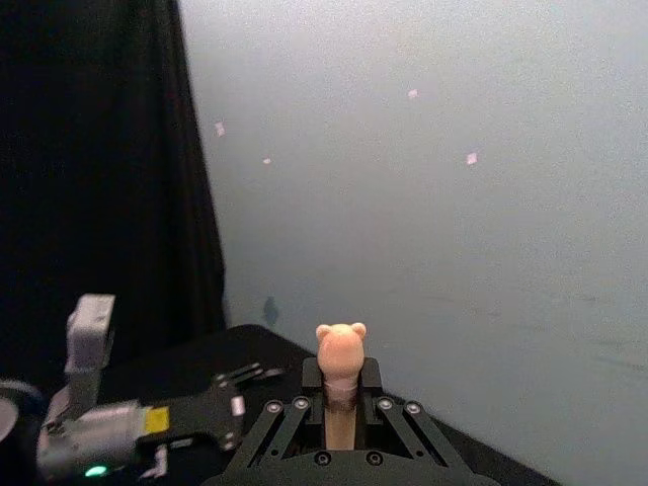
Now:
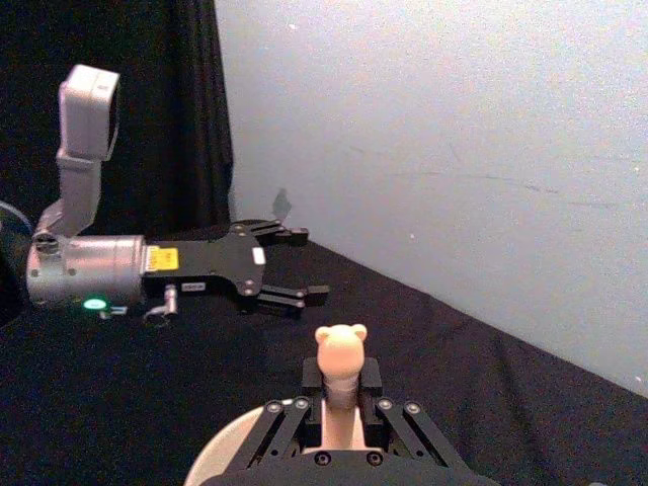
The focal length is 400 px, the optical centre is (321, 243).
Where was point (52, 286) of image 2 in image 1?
[59, 461]
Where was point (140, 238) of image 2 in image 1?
[135, 401]
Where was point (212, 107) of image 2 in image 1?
[202, 225]
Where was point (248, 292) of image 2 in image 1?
[228, 445]
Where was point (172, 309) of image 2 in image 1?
[162, 471]
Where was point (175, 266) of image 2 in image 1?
[165, 426]
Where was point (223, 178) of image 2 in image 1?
[216, 286]
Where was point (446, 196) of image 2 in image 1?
[409, 313]
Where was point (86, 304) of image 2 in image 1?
[88, 472]
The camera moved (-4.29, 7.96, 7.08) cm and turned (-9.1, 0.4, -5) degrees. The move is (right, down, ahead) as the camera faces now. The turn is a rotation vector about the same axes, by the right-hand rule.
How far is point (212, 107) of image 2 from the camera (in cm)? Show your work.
Match in image 1: (202, 225)
Lens distortion: small
With the camera's turn undone = (202, 225) rotated by (9.1, -0.4, 5) degrees = (201, 150)
Disparity in y = 150 - 107 = 43 px
Pixels from centre = 150 - 243 = -93 px
Depth = (focal length * move down - pixels from centre * move ahead) / disparity = (400 * 7.96 - (-93) * 7.08) / 43 = (3184 - (-658.44)) / 43 = 3842.44 / 43 = 89.4 cm
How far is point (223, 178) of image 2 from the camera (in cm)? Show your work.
Match in image 1: (216, 286)
Lens distortion: small
With the camera's turn undone = (216, 286) rotated by (9.1, -0.4, 5) degrees = (213, 213)
Disparity in y = 213 - 178 = 35 px
Pixels from centre = 213 - 243 = -30 px
Depth = (focal length * move down - pixels from centre * move ahead) / disparity = (400 * 7.96 - (-30) * 7.08) / 35 = (3184 - (-212.4)) / 35 = 3396.4 / 35 = 97.0 cm
